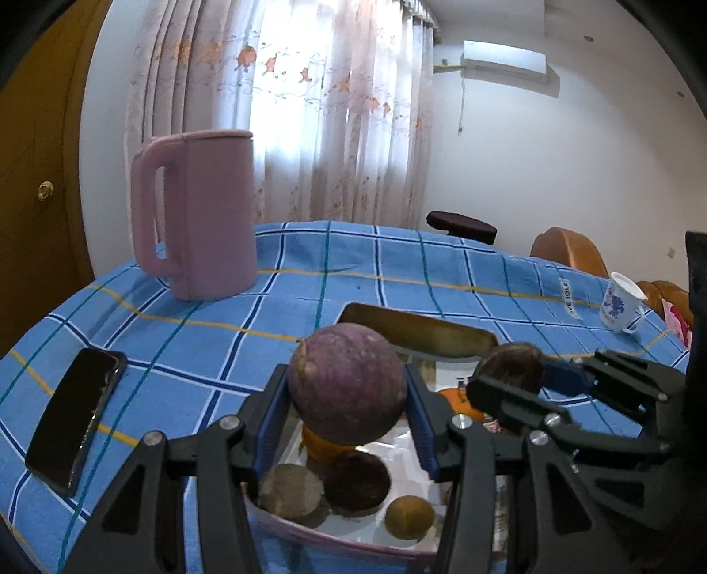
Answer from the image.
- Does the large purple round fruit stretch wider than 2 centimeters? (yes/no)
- Yes
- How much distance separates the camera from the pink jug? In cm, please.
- 28.9 centimeters
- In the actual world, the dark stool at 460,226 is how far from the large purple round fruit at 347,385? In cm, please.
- 211.4 centimeters
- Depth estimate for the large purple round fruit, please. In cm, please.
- 8.5 centimeters
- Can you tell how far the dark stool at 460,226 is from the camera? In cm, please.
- 190.4 centimeters
